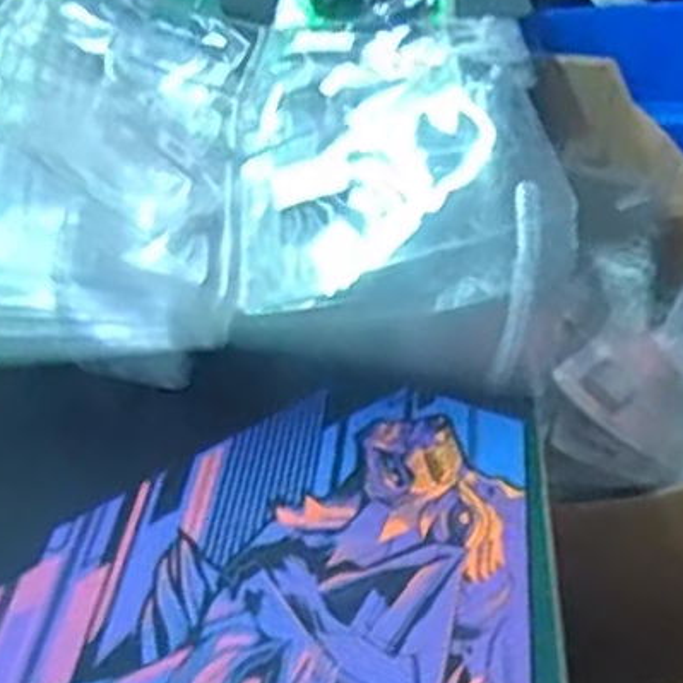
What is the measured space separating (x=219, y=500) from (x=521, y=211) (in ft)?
0.67

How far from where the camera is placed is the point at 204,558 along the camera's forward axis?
0.49m

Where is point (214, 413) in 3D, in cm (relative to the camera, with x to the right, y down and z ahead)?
(-7.1, 4.0, 59.6)

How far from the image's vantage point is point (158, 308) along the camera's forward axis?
0.55 meters

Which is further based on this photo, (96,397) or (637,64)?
(637,64)

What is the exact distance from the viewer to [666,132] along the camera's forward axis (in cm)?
121.0

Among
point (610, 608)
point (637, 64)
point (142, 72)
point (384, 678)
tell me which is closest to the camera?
point (384, 678)

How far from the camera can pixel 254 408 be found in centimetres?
60.4

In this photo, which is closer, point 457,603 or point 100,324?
point 457,603

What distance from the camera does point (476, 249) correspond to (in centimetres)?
54.0

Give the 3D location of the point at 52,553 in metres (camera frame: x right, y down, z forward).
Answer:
(-0.136, 0.100, 0.495)

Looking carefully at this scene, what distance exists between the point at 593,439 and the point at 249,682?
0.58m

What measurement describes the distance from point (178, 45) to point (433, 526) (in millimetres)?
421

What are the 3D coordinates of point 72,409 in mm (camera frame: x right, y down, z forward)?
(-144, 37, 569)

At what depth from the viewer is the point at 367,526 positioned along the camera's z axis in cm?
49.9

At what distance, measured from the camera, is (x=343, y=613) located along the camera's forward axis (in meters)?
0.46

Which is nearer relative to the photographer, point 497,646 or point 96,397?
point 497,646

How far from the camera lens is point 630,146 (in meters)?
1.16

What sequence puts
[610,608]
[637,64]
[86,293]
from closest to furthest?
1. [86,293]
2. [610,608]
3. [637,64]

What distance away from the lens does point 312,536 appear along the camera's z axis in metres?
0.50

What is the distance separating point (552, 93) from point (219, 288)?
702 mm

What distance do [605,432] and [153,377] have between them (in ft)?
1.65

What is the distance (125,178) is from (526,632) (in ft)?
1.23
